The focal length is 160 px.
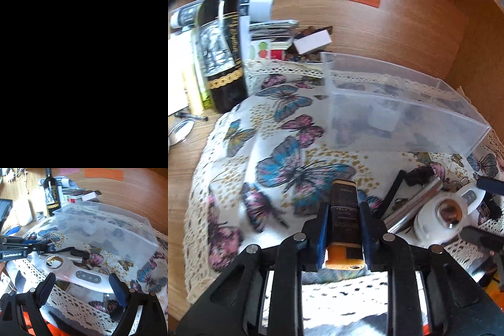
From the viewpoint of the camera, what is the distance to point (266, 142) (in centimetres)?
16.5

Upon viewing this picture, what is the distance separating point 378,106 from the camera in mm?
128

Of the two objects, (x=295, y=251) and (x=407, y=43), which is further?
(x=407, y=43)

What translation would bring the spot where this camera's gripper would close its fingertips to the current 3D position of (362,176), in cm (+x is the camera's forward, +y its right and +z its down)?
(2.5, 1.9, -2.5)

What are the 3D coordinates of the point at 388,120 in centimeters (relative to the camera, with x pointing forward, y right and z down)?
(14.3, 5.0, -4.6)

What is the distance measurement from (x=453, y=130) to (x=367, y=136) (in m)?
0.119

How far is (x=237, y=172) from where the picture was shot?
128 millimetres

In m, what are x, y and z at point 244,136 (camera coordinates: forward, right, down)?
(0.166, -0.111, -0.037)

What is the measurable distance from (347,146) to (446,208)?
11.7cm

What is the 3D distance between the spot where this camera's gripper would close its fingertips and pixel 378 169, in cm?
6.0

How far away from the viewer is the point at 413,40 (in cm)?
29.7

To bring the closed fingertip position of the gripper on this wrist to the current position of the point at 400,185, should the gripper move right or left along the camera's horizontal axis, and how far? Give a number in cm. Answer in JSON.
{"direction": "right", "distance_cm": 6.0}

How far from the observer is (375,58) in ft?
1.132

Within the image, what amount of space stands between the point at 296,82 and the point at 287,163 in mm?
184

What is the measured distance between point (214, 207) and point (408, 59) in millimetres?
533

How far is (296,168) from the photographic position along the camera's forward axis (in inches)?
5.88

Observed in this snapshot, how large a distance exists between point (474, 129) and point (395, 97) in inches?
6.02

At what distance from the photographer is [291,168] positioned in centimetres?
14.9

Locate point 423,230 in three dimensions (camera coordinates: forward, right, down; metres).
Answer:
(0.106, 0.070, 0.051)

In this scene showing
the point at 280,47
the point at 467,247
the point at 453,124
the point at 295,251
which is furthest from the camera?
the point at 280,47

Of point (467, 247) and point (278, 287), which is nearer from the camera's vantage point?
point (278, 287)

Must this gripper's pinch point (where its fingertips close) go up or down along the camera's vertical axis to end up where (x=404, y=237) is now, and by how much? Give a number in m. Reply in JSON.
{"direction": "down", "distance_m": 0.026}

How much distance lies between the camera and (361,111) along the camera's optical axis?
5.21 inches

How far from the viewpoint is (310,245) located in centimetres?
7.5

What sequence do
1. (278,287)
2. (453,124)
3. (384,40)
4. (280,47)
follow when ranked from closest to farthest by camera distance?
(278,287)
(453,124)
(280,47)
(384,40)

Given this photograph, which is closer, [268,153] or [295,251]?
[295,251]

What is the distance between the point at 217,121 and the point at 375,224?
0.837 feet
